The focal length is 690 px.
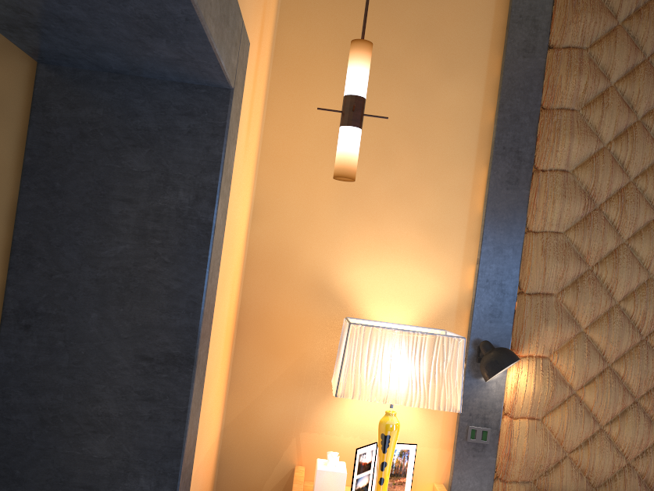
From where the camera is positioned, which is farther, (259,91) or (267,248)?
(267,248)

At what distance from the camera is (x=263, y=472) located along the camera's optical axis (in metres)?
3.25

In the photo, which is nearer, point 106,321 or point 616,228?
point 106,321

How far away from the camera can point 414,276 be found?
10.8 feet

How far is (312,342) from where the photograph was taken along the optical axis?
3.28 meters

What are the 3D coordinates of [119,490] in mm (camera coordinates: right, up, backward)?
(-610, -719, -2017)

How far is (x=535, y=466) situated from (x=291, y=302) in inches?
53.7

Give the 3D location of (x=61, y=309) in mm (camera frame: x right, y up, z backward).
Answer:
(-783, -188, -2042)

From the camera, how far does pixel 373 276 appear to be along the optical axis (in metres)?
3.30

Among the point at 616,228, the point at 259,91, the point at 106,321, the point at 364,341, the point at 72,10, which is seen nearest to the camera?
the point at 72,10

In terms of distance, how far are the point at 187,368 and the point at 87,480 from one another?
44 cm

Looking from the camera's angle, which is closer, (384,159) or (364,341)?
(364,341)

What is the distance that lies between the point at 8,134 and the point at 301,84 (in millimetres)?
1562

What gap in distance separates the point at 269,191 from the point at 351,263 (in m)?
0.52

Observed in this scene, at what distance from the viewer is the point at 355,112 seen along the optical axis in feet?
8.64

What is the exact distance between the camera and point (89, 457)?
202 centimetres

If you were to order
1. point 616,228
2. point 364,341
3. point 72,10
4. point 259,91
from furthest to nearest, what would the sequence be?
point 616,228 → point 259,91 → point 364,341 → point 72,10

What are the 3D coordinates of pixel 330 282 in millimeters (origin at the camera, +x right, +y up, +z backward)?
(15, -177, -3300)

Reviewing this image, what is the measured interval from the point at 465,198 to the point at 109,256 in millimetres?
1843

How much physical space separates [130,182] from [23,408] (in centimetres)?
73

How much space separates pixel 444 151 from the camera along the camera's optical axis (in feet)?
11.0

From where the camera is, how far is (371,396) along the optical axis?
270cm

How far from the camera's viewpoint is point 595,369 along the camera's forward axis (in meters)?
3.20
